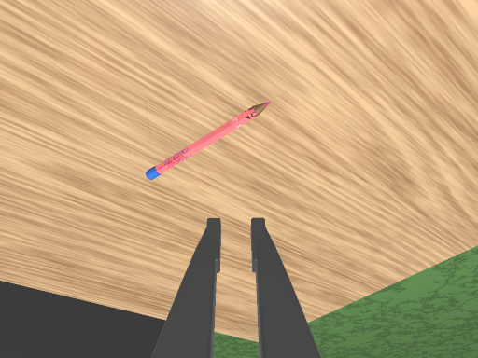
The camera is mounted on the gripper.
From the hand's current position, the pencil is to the left.
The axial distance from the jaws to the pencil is 7.6 cm.
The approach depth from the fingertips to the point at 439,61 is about 8.8 cm.
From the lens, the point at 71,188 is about 24.6 cm away.
